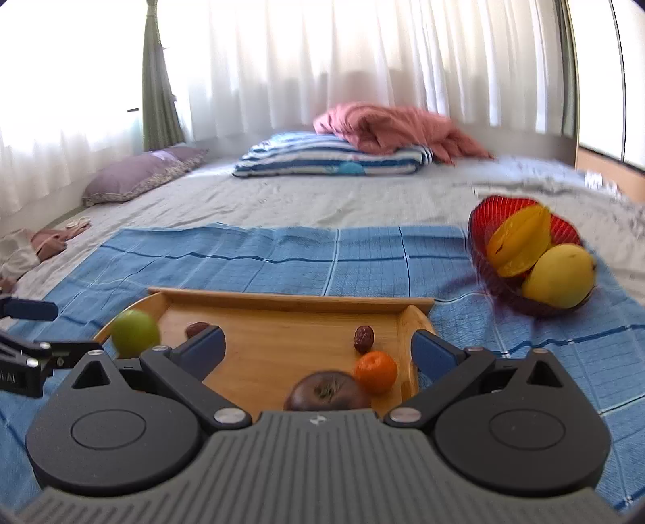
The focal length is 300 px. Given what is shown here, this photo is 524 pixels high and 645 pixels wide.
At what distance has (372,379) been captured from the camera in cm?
23.0

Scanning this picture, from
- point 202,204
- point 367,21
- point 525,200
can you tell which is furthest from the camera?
point 367,21

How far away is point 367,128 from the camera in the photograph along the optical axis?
935 mm

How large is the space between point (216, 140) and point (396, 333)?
5.256 feet

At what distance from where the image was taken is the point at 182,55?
1.291m

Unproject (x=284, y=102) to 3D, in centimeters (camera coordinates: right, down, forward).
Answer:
(-18.7, -80.0, 140.8)

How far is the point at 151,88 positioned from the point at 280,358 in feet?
5.400

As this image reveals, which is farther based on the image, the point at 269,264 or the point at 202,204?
the point at 202,204

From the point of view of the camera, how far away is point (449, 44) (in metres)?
1.100

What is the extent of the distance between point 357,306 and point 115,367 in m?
0.285

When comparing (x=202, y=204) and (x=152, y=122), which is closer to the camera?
(x=202, y=204)

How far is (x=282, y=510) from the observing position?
3.2 cm

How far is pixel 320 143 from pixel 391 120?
0.878 ft

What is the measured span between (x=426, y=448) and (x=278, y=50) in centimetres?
165.5

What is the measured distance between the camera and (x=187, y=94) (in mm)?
1420

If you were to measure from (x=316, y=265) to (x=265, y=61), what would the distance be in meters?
1.363

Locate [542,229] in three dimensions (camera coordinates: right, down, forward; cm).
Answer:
(29.7, -3.6, 32.1)

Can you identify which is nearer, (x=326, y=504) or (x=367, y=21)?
(x=326, y=504)

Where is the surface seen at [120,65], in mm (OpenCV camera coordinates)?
(-1095, -1051, 1124)

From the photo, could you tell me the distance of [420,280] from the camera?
388 mm

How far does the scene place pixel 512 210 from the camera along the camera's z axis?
15.83 inches

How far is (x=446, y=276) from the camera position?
390mm

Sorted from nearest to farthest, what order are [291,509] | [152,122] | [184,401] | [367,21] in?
[291,509] < [184,401] < [367,21] < [152,122]
